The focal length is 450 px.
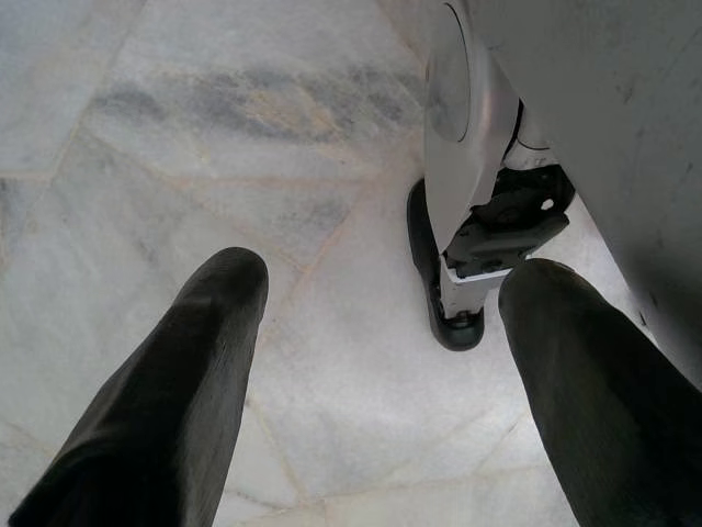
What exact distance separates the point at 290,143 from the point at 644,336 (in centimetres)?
48.1

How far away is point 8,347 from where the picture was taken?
1.872ft

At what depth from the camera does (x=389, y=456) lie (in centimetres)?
56.0

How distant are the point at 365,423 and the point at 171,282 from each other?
0.971ft

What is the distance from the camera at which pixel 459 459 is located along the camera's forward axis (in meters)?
0.557

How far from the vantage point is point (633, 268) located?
0.311 feet

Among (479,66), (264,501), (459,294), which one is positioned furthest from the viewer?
(264,501)

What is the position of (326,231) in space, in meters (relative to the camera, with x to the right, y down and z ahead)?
(-0.034, -0.038, 0.526)

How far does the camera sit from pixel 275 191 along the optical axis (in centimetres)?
52.1

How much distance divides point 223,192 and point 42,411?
14.93 inches

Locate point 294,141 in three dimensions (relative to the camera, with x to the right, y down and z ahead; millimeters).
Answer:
(-69, -140, 512)

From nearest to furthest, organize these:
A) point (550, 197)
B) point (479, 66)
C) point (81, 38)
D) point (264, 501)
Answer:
point (479, 66) < point (550, 197) < point (81, 38) < point (264, 501)

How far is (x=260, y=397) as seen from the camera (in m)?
0.559

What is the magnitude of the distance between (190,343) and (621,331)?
68 mm

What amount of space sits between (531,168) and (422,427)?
431 millimetres

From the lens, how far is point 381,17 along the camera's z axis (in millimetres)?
486

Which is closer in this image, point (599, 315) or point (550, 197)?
point (599, 315)

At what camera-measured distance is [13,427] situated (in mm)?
586

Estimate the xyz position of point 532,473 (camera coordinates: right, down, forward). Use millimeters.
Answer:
(222, 263, 555)

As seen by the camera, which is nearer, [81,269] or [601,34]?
[601,34]

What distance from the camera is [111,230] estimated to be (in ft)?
1.771

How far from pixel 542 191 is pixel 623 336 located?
16.9 centimetres
